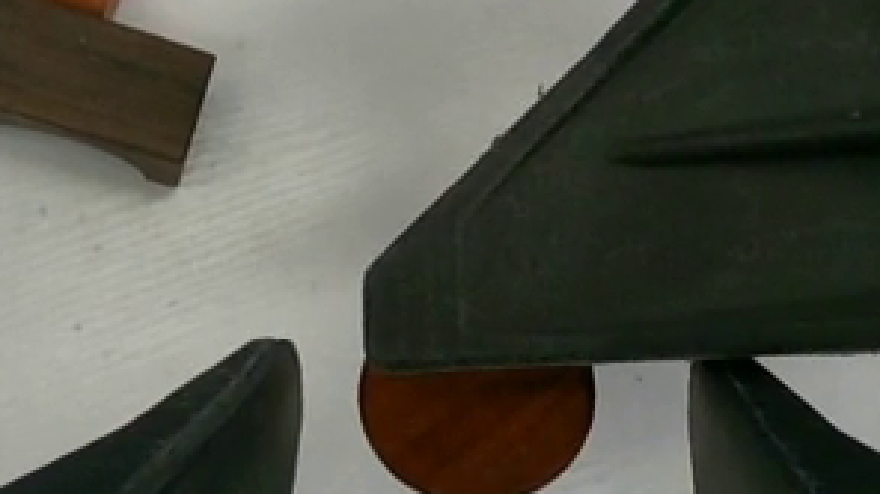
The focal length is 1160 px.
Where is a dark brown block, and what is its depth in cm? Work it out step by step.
Pixel: (28, 61)
Edges: (54, 133), (91, 16)
Size in the image = √((91 − 54)² + (133 − 16)²) = 123 px
True size ≈ 3.0 cm
Depth = focal length × true size ÷ size in the image = 1160 × 3.0 ÷ 123 = 28.3 cm
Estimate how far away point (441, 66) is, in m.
0.34
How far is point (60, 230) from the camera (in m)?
0.30
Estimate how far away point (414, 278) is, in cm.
14.3
